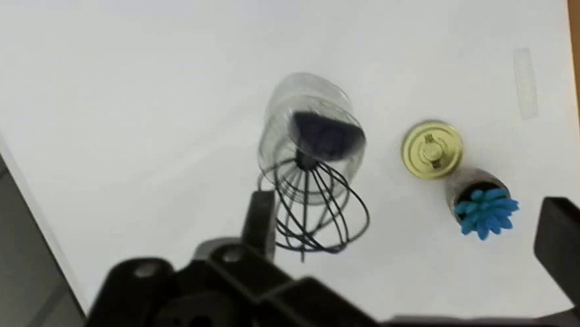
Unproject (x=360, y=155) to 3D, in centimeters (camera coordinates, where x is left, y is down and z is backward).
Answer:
(-7.8, -0.8, -52.9)

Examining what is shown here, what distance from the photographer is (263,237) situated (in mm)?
126

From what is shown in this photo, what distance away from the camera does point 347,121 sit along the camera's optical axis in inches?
20.23

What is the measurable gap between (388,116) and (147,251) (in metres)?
0.315

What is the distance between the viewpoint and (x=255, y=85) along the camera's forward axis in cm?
50.4

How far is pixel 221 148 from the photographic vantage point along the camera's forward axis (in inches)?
20.87

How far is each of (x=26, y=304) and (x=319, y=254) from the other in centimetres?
79.5

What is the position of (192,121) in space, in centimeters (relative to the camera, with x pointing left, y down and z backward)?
(10.2, -4.5, -52.1)

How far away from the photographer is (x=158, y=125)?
523 mm

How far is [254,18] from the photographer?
1.577 ft

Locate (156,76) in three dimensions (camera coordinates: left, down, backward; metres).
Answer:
(0.135, -0.089, -0.504)

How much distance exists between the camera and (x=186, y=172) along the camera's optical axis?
0.541 metres

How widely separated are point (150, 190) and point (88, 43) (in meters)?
0.165

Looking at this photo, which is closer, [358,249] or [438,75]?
[438,75]

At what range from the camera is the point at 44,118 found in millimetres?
525

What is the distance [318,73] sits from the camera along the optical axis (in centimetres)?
49.8

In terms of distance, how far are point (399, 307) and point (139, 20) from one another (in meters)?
0.443

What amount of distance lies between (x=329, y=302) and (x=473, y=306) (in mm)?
572

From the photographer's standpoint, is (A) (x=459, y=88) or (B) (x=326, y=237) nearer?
(A) (x=459, y=88)

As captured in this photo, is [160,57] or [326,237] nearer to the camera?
[160,57]

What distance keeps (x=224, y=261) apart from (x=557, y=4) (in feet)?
1.599
